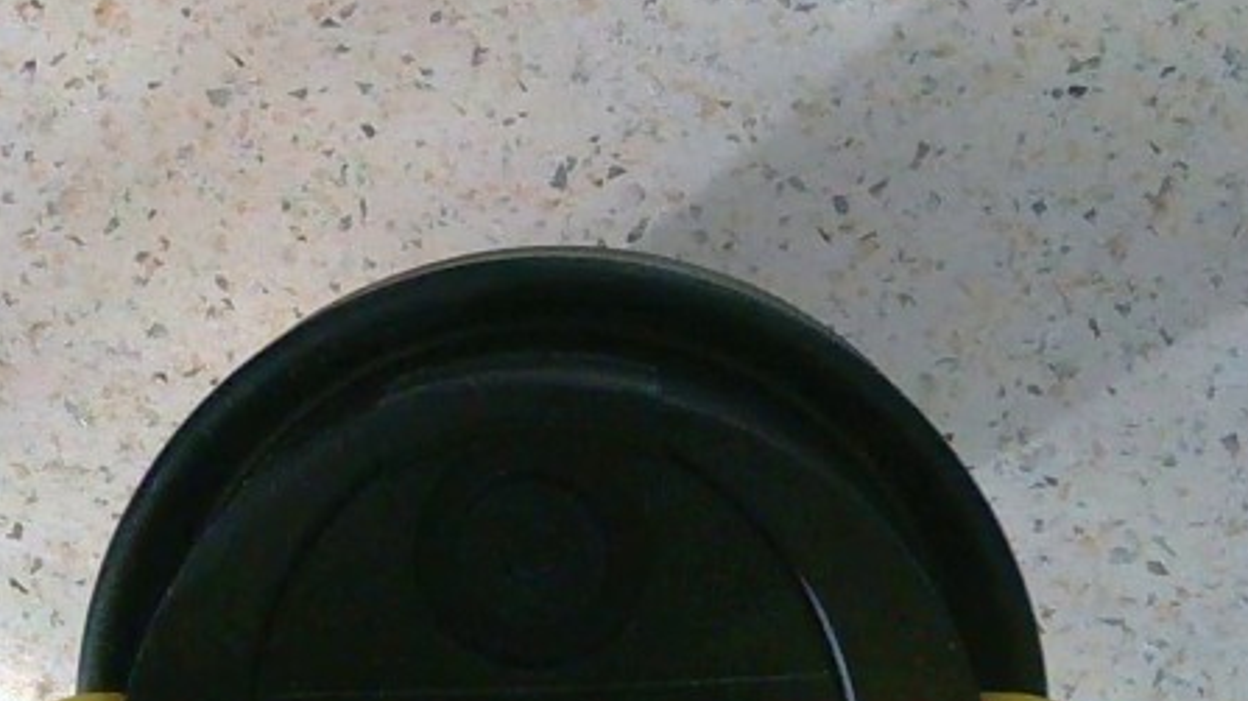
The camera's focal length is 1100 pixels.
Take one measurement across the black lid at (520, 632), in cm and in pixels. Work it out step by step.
Real size ~ 8.2 cm
Endpoints: (90, 632), (1031, 632)
Size in pixels = 1031 - 90 = 941 px
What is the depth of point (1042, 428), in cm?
18.6
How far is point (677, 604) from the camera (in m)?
0.085
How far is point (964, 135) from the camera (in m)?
0.184
